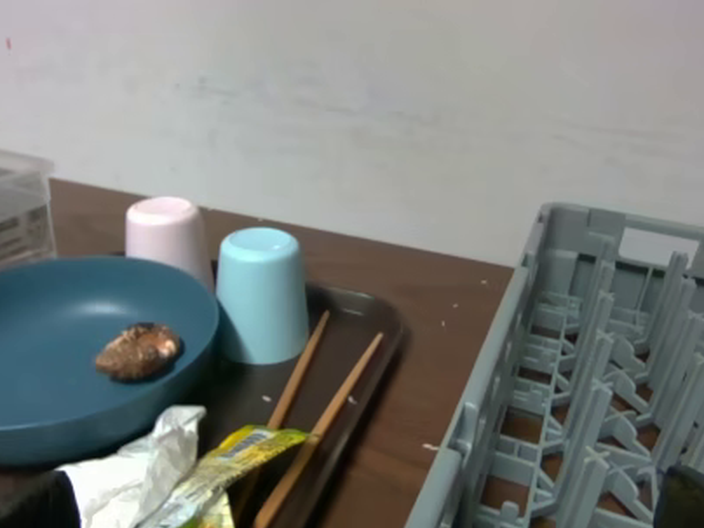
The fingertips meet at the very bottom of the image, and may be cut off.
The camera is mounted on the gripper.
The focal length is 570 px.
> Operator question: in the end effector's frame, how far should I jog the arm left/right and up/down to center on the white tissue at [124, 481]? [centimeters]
Left by 11.7 centimeters / down by 11.3 centimeters.
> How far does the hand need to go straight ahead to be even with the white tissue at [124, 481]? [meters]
Approx. 0.136 meters.
